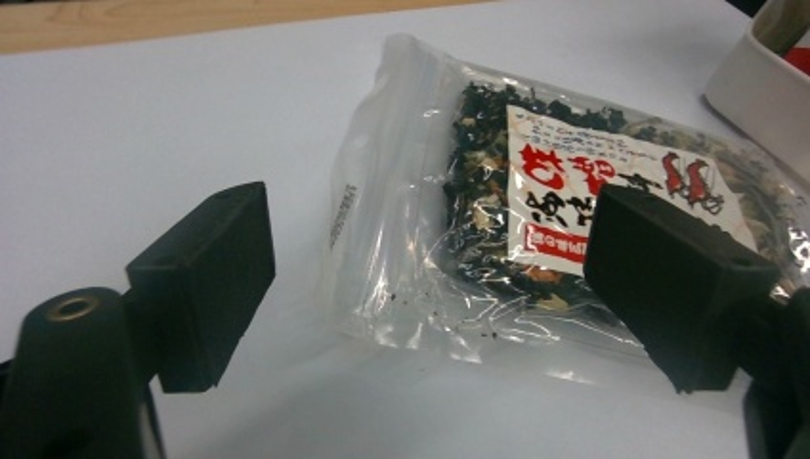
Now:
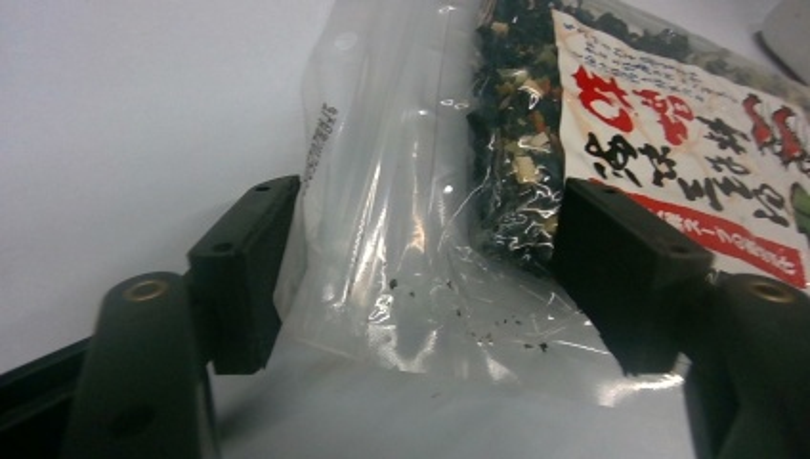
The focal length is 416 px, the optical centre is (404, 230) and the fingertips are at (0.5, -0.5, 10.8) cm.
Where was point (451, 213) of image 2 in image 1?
[428, 250]
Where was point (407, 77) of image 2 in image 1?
[401, 163]
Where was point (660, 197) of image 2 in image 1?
[581, 233]
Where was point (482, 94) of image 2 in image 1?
[453, 170]
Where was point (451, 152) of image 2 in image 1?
[430, 210]
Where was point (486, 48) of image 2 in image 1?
[458, 137]
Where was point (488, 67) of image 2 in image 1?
[458, 151]
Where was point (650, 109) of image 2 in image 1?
[579, 171]
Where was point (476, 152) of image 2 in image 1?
[448, 209]
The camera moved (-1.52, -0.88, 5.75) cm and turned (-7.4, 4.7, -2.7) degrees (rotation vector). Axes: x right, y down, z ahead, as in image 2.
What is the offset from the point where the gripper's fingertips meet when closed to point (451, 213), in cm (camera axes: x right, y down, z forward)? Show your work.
Same point in image 1: (428, 250)
Lens distortion: small
Corrected for the turn = (428, 250) rotated by (7.4, -4.7, 2.7) degrees = (394, 196)
Disparity in x = 394 - 451 = -57 px
Pixels from centre = 394 - 404 = -10 px
Depth = (focal length × move right - pixels from centre × move ahead) / disparity = (416 × (-1.52) - (-10) × 5.75) / (-57) = (-632.32 - (-57.5)) / (-57) = -574.82 / (-57) = 10.1 cm
Right of the camera = (x - centre x) × depth / focal length = (451 - 404) × 10.1 / 416 = 1.1 cm
Down from the camera = (y - centre y) × depth / focal length = (213 - 230) × 10.1 / 416 = -0.4 cm
Offset = (right, down, depth) - fingertips = (1.1, -0.4, 10.1) - (0.5, -0.5, 10.8) = (0.6, 0.1, -0.7) cm
Between the fingers? yes
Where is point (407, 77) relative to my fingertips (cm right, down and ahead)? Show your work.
Same point in image 1: (401, 163)
Lens distortion: small
Corrected for the turn = (401, 163) rotated by (7.4, -4.7, 2.7) degrees = (371, 105)
Disparity in x = 371 - 407 = -36 px
Pixels from centre = 371 - 404 = -33 px
Depth = (focal length × move right - pixels from centre × move ahead) / disparity = (416 × (-1.52) - (-33) × 5.75) / (-36) = (-632.32 - (-189.75)) / (-36) = -442.57 / (-36) = 12.3 cm
Right of the camera = (x - centre x) × depth / focal length = (407 - 404) × 12.3 / 416 = 0.1 cm
Down from the camera = (y - centre y) × depth / focal length = (77 - 230) × 12.3 / 416 = -4.5 cm
Offset = (right, down, depth) - fingertips = (0.1, -4.5, 12.3) - (0.5, -0.5, 10.8) = (-0.4, -4.0, 1.5) cm
Between the fingers? no
